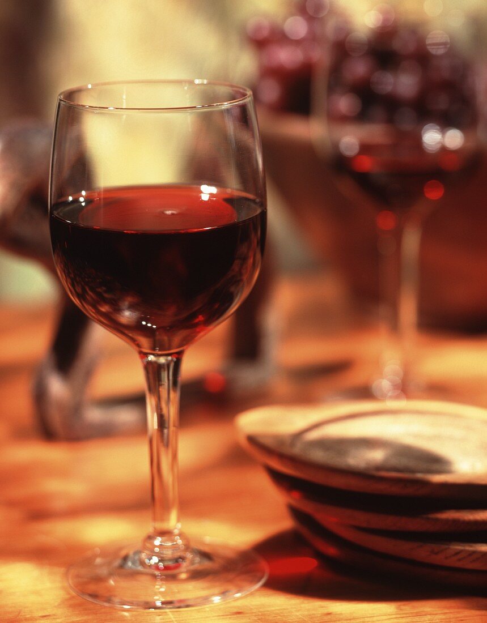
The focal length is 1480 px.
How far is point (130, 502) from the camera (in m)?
0.609
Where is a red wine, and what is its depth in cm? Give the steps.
Pixel: (159, 257)
Opposite edges: (54, 260), (260, 256)
Size in pixels = √((260 − 54)² + (260 − 256)²) = 206 px
Real size ≈ 7.1 cm
Depth = focal length × real size / size in pixels = 1480 × 7.1 / 206 = 51.0 cm
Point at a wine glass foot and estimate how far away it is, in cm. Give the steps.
Pixel: (166, 587)
Opposite edges: (69, 581), (266, 572)
Size in pixels = √((266 − 69)² + (581 − 572)²) = 197 px
Real size ≈ 7.1 cm
Depth = focal length × real size / size in pixels = 1480 × 7.1 / 197 = 53.3 cm
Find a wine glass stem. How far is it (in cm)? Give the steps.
Pixel: (163, 462)
Opposite edges: (161, 355), (165, 568)
Size in pixels = √((165 − 161)² + (568 − 355)²) = 213 px
Real size ≈ 7.7 cm
Depth = focal length × real size / size in pixels = 1480 × 7.7 / 213 = 53.5 cm
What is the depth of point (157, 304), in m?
0.503
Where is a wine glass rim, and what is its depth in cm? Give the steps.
Pixel: (194, 82)
Opposite edges: (58, 97), (250, 93)
Size in pixels = √((250 − 58)² + (97 − 93)²) = 192 px
Real size ≈ 6.8 cm
Depth = focal length × real size / size in pixels = 1480 × 6.8 / 192 = 52.4 cm
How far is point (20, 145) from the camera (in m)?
0.653
